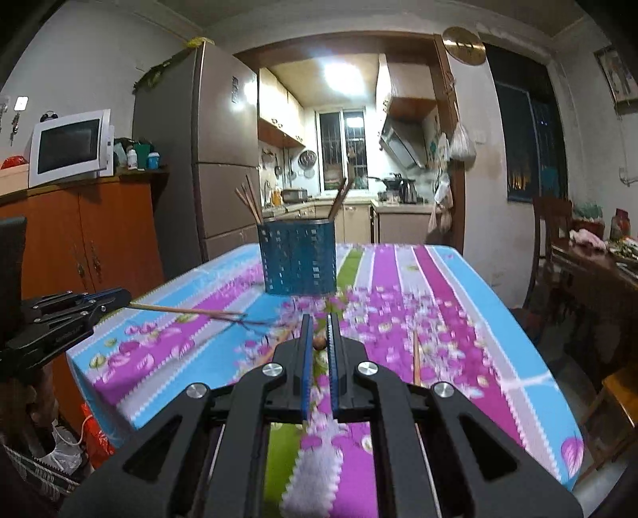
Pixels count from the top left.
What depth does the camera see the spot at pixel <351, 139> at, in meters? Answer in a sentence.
The estimated depth of the spot at pixel <351, 139> from the camera is 3.44 meters.
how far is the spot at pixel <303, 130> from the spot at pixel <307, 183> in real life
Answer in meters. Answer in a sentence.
The distance from the spot at pixel <307, 183> to the spot at pixel <303, 130> is 0.84 meters.
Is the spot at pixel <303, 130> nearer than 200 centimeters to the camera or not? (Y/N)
N
